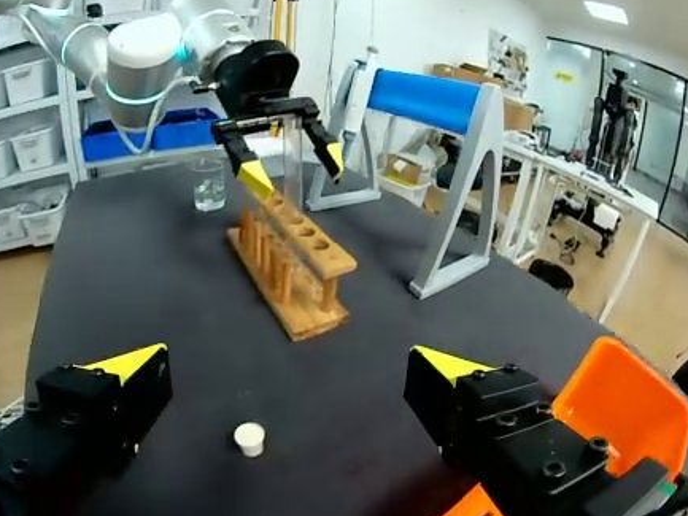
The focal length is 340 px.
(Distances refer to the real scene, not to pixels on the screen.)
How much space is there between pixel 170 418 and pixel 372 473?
0.576 feet

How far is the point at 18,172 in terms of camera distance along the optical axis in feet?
4.01

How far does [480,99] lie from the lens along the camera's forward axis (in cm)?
33.9

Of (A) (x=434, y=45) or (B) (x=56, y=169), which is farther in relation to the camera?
(A) (x=434, y=45)

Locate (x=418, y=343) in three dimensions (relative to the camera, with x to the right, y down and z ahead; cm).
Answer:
(8.4, 9.5, 35.8)

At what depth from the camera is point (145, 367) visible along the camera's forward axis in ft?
0.26

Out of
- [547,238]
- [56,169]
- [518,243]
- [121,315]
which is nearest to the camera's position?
[121,315]

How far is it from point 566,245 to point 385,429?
2.82m

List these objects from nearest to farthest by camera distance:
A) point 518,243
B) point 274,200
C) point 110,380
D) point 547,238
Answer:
point 110,380 → point 274,200 → point 518,243 → point 547,238

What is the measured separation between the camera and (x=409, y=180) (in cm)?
243.7

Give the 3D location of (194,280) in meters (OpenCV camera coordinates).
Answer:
(-0.193, 0.031, 0.406)

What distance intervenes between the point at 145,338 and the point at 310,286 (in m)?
0.20

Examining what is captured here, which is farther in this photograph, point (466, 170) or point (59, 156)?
point (59, 156)

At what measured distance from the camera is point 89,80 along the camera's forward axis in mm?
361

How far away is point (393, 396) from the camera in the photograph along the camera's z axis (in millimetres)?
297

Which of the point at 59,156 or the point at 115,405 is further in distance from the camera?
the point at 59,156

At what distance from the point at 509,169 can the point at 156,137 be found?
359.1 cm

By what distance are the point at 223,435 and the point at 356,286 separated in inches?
10.02

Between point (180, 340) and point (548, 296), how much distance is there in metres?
0.51

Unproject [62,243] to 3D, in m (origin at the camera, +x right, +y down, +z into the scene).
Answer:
(-0.474, -0.015, 0.423)

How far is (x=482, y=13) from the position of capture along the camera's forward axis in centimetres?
311.7

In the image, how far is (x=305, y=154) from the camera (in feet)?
2.75

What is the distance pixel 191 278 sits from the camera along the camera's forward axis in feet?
1.34
